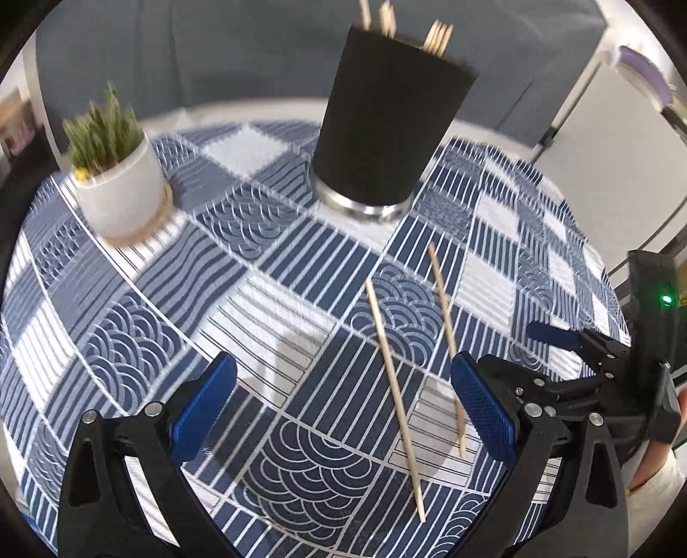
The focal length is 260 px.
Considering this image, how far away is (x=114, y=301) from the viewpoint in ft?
0.468

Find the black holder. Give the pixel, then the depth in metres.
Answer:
(389, 125), 0.164 metres

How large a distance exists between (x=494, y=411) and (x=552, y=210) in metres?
0.547

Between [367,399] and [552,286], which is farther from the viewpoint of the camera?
[552,286]

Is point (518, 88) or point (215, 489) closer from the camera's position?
point (215, 489)

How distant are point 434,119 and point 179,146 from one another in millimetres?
264

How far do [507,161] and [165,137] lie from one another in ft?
1.958

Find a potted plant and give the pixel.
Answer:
(116, 172)

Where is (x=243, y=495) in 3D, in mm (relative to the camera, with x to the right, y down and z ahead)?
(-59, 128, 111)

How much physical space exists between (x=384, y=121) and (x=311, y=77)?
246 millimetres

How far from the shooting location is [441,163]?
341 mm

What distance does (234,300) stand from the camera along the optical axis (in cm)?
17.2

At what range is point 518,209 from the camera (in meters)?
0.347

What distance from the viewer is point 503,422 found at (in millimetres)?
63

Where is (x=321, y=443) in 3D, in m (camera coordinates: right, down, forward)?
(-0.013, 0.100, 0.141)

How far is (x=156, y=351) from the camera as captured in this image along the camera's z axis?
0.456ft

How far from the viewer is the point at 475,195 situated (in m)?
0.322

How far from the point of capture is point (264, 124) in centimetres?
28.4

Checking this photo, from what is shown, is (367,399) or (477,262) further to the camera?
(477,262)
